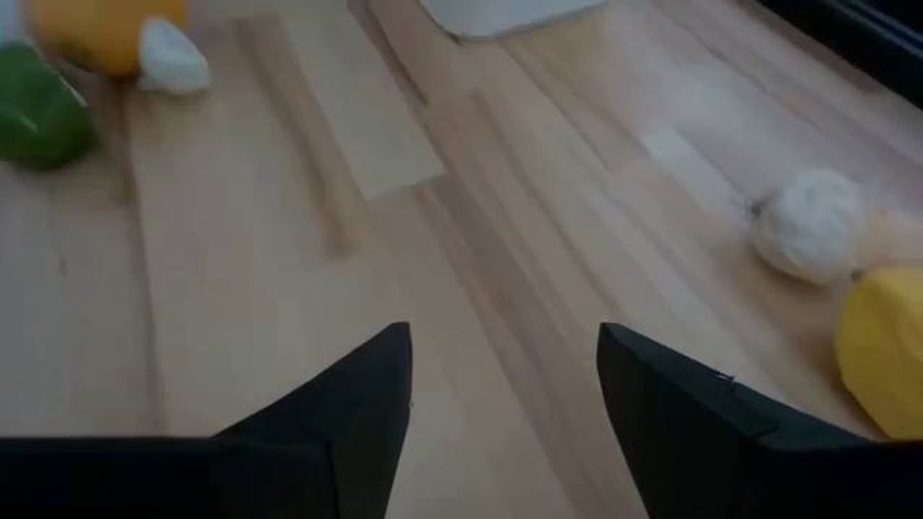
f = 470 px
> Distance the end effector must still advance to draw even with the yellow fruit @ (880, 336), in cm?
approx. 3.3 centimetres
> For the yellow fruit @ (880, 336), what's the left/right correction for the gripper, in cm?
right 11.9 centimetres
